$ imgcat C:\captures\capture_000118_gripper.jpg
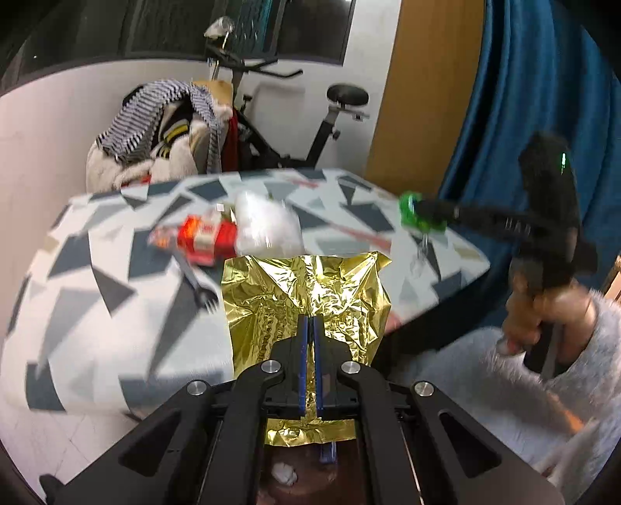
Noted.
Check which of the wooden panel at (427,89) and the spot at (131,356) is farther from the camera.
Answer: wooden panel at (427,89)
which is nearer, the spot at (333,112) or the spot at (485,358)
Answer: spot at (485,358)
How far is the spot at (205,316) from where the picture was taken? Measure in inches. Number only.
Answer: 10.3
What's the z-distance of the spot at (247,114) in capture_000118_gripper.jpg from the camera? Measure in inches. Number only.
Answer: 52.9
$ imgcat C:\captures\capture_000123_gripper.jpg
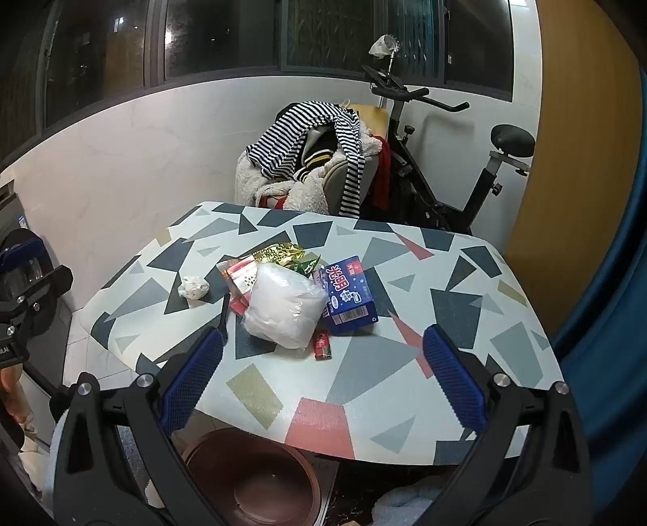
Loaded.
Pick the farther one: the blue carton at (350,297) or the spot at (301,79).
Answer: spot at (301,79)
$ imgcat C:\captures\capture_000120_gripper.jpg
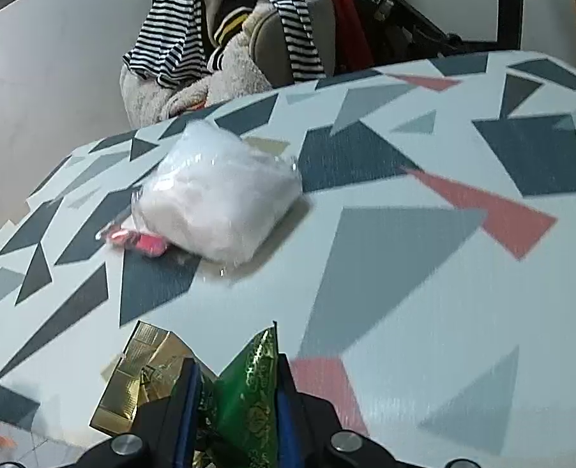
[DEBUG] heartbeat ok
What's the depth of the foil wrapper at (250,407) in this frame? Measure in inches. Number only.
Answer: 4.0
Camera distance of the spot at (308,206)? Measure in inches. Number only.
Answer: 12.5
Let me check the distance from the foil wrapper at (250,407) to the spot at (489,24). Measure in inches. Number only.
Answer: 53.7
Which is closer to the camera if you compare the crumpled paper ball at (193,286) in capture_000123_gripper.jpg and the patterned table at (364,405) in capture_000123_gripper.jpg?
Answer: patterned table
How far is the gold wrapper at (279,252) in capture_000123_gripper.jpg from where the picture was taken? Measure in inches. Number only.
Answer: 18.7
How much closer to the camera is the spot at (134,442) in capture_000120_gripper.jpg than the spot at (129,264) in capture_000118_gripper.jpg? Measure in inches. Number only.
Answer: 9.0
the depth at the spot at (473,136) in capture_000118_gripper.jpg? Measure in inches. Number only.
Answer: 22.8
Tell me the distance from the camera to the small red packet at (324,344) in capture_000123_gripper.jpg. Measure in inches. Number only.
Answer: 13.7
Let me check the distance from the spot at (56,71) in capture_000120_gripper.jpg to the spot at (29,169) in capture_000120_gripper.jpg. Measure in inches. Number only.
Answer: 13.0
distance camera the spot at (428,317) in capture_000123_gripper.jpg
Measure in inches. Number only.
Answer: 15.6
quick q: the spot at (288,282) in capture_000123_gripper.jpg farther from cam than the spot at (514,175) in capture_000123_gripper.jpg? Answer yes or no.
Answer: No.
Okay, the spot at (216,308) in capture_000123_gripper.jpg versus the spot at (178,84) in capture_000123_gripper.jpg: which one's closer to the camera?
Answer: spot at (216,308) in capture_000123_gripper.jpg
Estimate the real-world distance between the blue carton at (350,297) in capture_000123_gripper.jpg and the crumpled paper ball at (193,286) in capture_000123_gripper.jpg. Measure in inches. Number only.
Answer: 10.9
